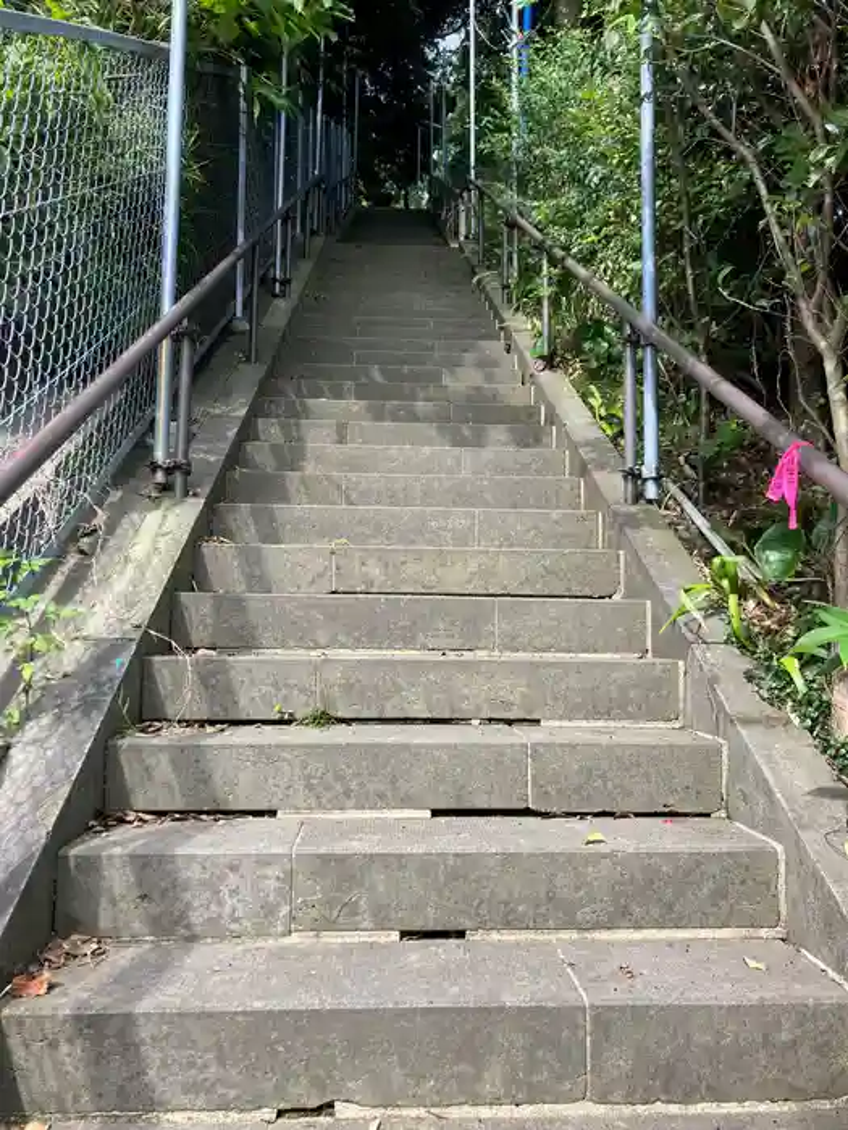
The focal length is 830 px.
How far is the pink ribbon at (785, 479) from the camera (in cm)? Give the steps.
Edges: (799, 441), (790, 529)
Real size ≈ 21.5 cm
Size in pixels = √((799 − 790)² + (529 − 441)²) = 88 px
Distance from the camera = focal length × real size ÷ size in pixels = 830 × 21.5 ÷ 88 = 202.8 cm
